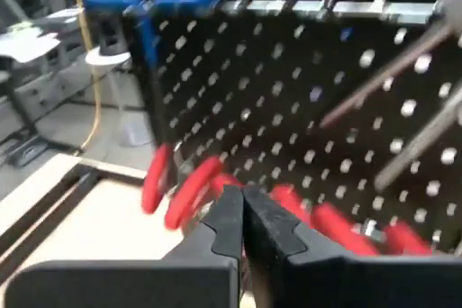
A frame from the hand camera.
lens-to-handle near (187, 198) distance = 22.3 cm
width of the handle near (187, 198) = 1.8 cm
